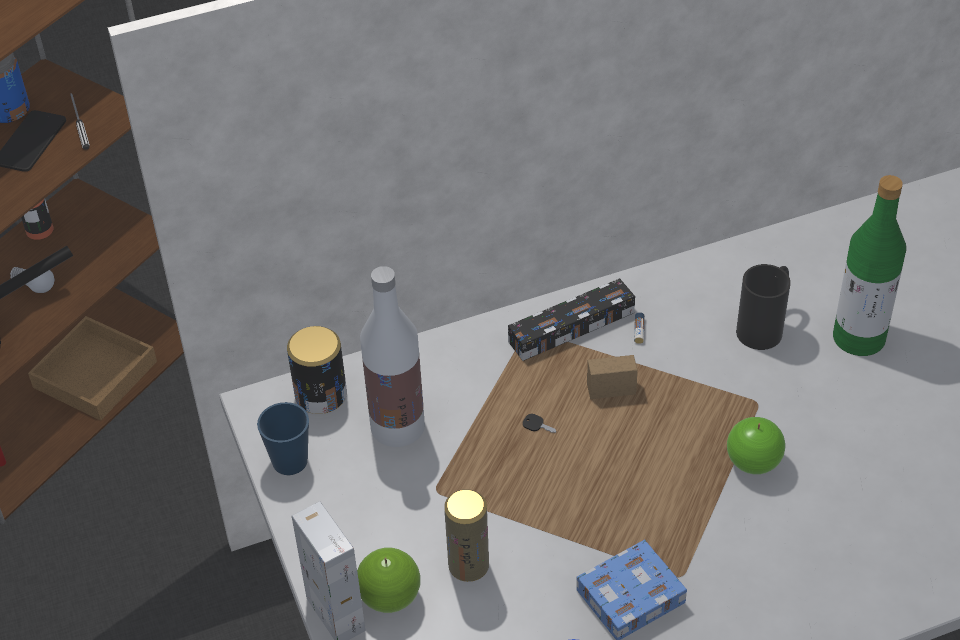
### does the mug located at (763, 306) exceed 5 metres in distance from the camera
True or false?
False.

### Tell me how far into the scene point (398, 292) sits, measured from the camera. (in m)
2.77

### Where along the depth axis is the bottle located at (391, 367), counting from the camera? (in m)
2.19

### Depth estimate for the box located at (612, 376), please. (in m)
2.33

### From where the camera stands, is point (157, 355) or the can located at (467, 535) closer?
can located at (467, 535)

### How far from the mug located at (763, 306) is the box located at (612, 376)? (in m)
0.24

